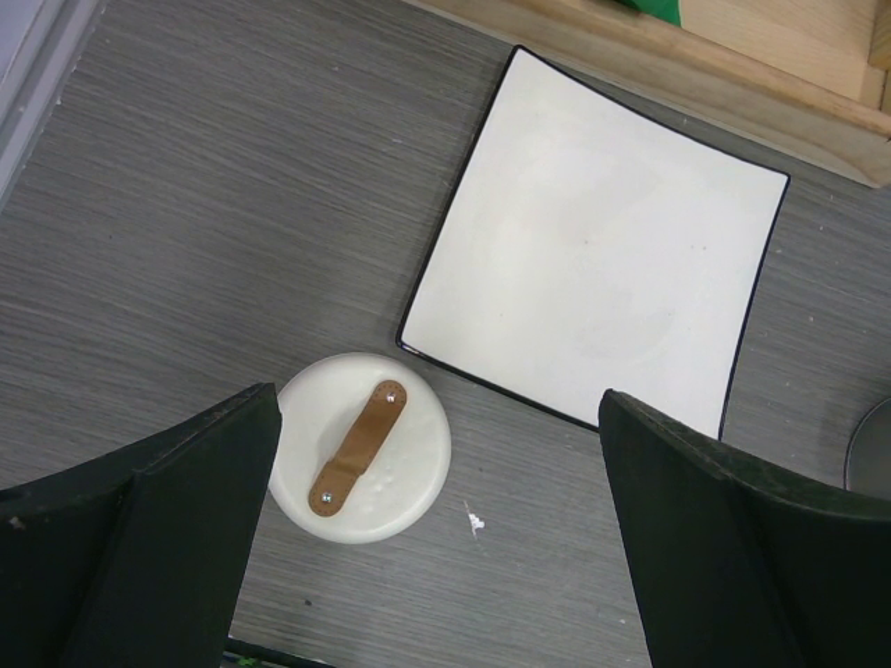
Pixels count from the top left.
Query: Give your best guess for how wide the white square plate is.
Result: 21.0 cm
